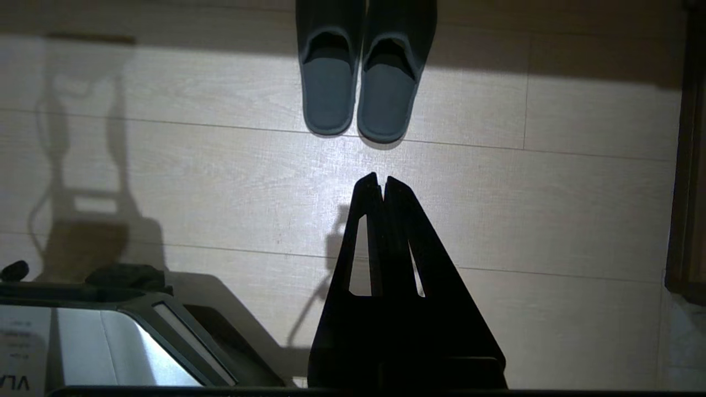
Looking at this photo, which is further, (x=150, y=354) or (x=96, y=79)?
(x=96, y=79)

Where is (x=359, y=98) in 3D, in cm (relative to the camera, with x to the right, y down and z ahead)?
(0.7, -15.7, 56.7)

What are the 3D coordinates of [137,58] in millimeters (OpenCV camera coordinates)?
(-356, -228, 577)

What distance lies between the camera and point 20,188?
1.874 feet

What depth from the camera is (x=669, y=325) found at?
1.852 feet

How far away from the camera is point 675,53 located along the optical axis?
1.886 feet

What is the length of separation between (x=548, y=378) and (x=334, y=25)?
0.631 metres

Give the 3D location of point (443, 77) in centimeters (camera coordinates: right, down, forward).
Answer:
(14.3, -19.5, 57.6)

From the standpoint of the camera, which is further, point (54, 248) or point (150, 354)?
point (54, 248)

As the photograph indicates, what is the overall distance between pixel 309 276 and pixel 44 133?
48.9 cm

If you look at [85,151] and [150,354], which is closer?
[150,354]

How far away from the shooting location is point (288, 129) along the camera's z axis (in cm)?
57.5

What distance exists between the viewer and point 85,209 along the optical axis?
22.47 inches

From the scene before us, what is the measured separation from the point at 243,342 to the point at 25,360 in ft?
0.933

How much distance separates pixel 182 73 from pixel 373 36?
12.37 inches

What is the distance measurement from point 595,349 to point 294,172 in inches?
22.02

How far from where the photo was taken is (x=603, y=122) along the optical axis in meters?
0.573

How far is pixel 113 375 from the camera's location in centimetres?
32.3

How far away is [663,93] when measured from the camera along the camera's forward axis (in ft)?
1.882

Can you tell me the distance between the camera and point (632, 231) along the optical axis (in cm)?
56.9

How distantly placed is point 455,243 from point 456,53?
12.08 inches
